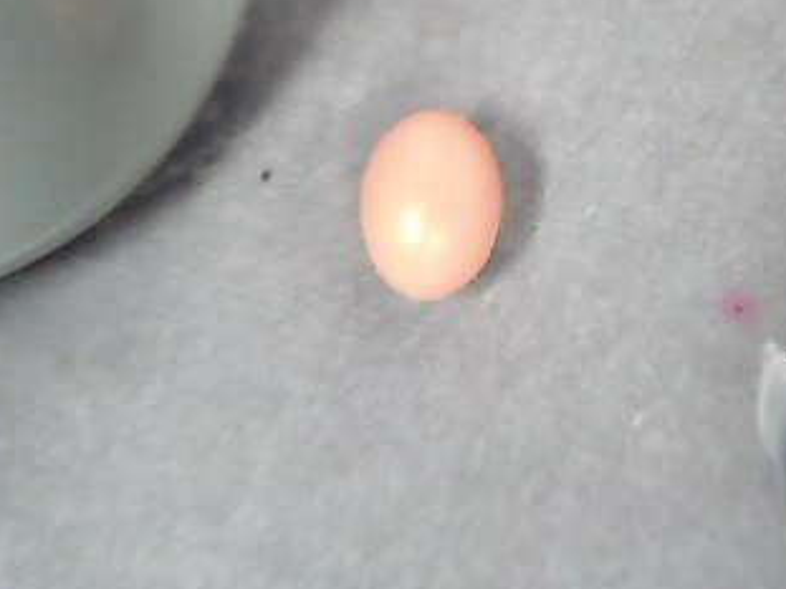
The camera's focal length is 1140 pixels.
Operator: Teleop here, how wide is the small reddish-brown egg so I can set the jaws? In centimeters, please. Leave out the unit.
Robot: 4.3
